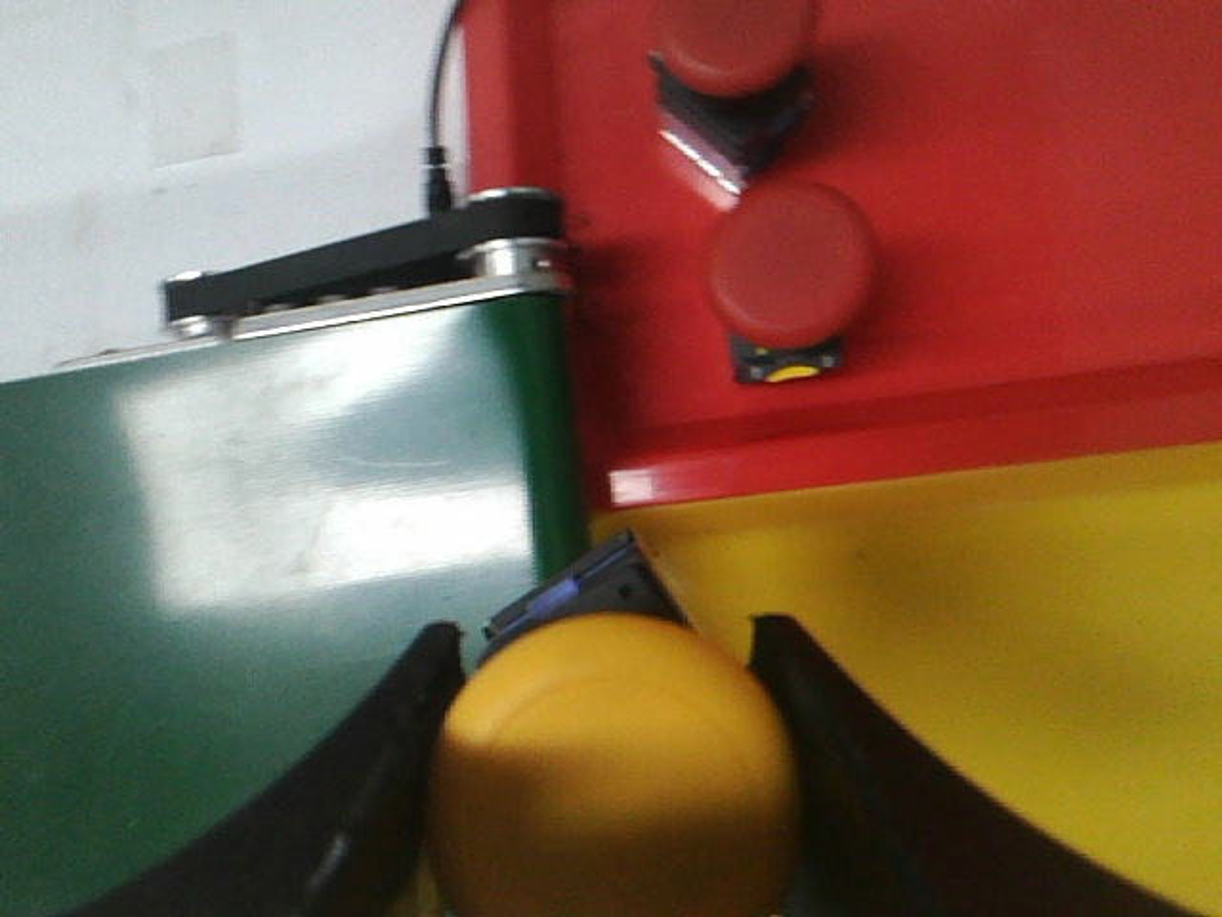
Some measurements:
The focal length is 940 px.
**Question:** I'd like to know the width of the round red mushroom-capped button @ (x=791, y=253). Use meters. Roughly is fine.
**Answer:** 0.04

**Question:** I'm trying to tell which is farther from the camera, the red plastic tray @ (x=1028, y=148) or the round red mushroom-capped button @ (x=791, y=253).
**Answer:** red plastic tray

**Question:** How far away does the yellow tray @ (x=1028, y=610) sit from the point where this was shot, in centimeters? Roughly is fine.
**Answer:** 27

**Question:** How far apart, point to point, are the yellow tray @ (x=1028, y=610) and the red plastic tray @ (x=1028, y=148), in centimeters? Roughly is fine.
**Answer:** 13

